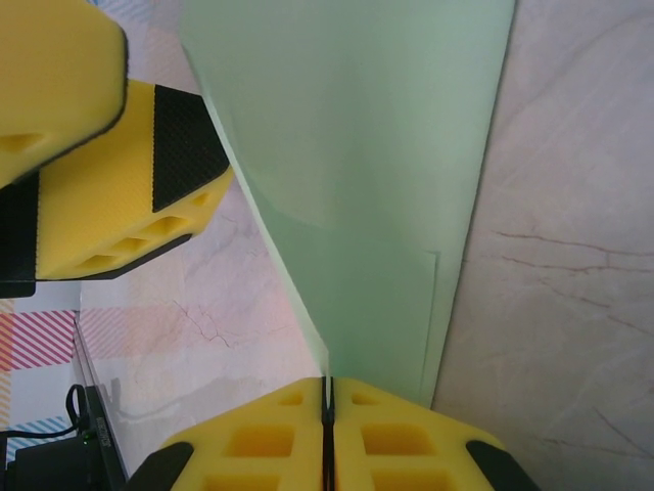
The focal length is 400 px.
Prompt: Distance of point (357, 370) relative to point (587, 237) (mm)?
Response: Approx. 57 mm

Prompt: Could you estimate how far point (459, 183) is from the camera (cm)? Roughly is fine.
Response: Approx. 8 cm

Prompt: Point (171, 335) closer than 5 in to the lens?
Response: No

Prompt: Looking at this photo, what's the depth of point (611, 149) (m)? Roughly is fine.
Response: Approx. 0.06 m

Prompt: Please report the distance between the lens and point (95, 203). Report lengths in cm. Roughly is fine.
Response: Approx. 9 cm

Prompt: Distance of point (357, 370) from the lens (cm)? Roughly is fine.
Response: Approx. 10 cm

